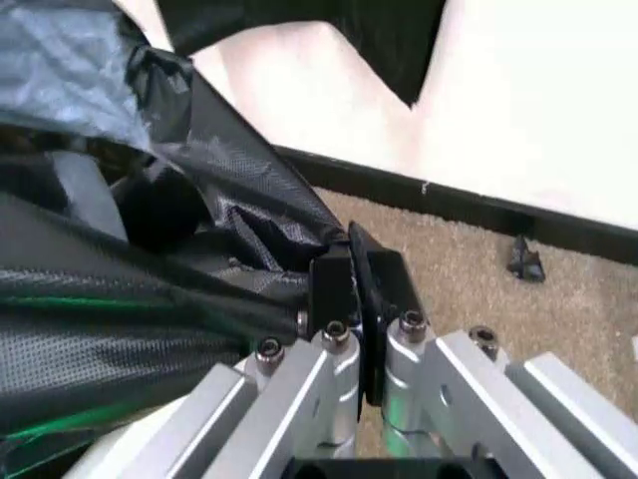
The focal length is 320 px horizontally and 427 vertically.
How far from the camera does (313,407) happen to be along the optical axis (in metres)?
0.074

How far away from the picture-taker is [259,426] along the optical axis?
2.46 inches

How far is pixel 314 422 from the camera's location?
0.076 metres

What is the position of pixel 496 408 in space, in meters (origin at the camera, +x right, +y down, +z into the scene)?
(0.035, 0.024, 0.062)

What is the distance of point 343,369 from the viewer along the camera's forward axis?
84 millimetres

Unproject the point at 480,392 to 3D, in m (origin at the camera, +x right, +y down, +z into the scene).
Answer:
(0.033, 0.023, 0.064)

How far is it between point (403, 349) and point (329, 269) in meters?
0.037

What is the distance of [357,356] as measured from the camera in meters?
0.086

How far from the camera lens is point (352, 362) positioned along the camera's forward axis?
0.277 feet

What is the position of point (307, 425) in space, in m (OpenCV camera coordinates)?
(-0.002, 0.031, 0.072)

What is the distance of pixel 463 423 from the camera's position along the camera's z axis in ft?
0.232

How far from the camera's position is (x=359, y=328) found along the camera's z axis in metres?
0.092

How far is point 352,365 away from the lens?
0.085 meters

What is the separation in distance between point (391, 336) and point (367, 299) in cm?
1.7
